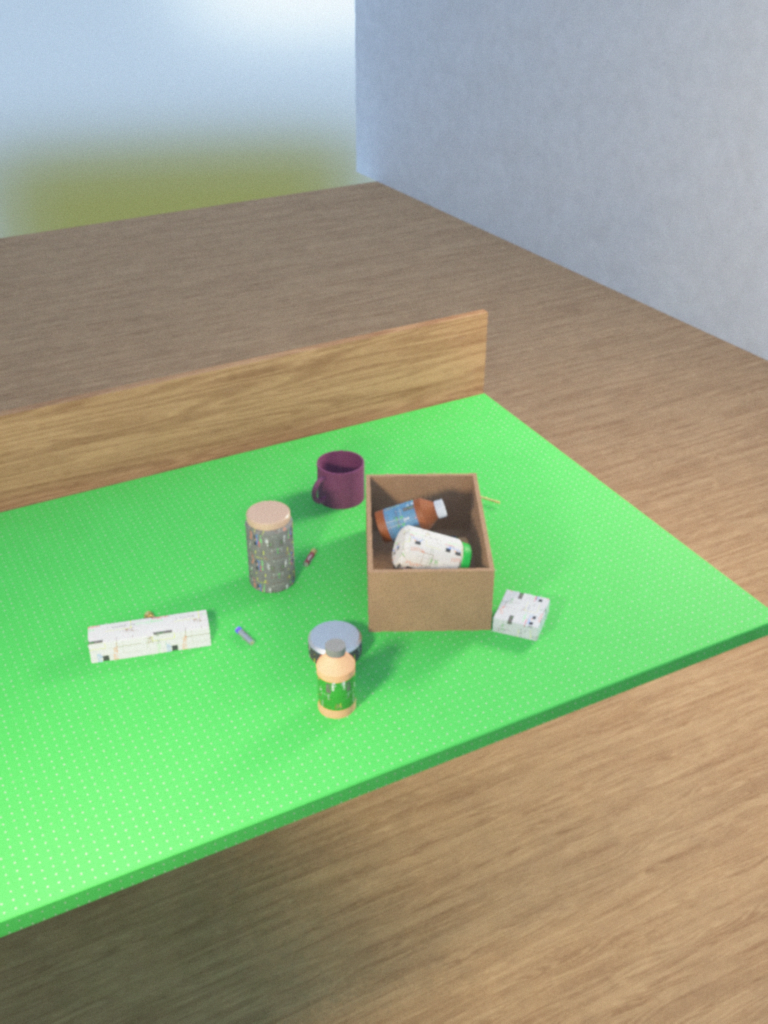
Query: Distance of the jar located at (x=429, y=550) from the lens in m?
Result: 1.80
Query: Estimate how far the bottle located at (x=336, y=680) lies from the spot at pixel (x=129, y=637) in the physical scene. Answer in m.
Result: 0.36
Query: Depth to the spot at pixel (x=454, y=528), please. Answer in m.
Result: 2.06
